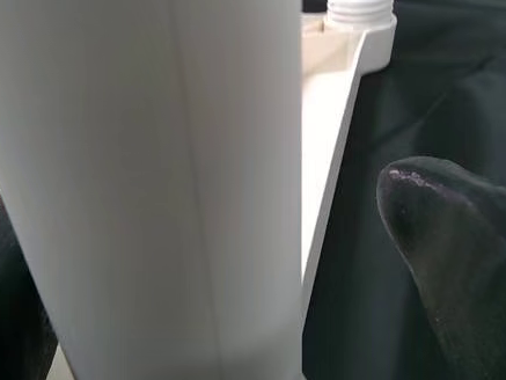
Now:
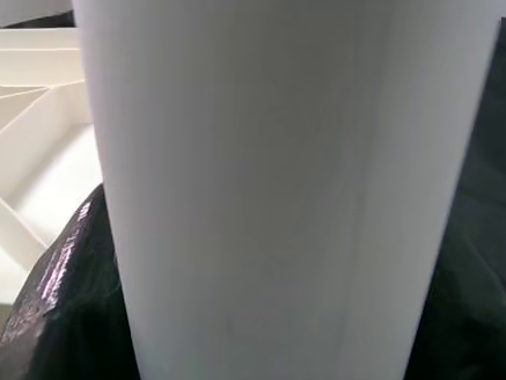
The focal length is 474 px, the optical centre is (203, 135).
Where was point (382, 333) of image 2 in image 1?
[248, 308]
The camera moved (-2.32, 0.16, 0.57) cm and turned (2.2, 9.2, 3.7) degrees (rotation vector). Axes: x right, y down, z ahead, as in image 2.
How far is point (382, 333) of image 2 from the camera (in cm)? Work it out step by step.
In image 1: (248, 308)
Lens distortion: small
With the camera's turn undone = (248, 308) rotated by (-2.2, -9.2, -3.7) degrees = (184, 327)
Shift in x = 184 - 382 = -198 px
Pixels from centre = 184 - 203 = -19 px
Depth = (focal length · move right - pixels from centre · move ahead) / shift = (474 · (-2.32) - (-19) · 0.57) / (-198) = (-1099.68 - (-10.83)) / (-198) = -1088.85 / (-198) = 5.5 cm
